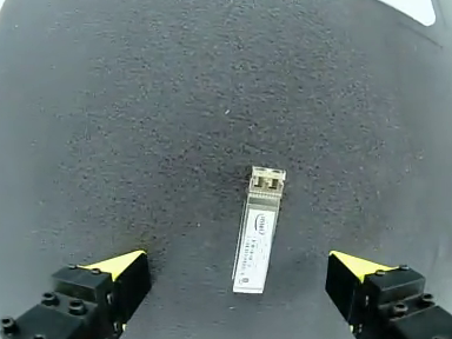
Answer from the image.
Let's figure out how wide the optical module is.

Somewhere near 1.5cm.

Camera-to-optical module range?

Looks like 10.0cm.

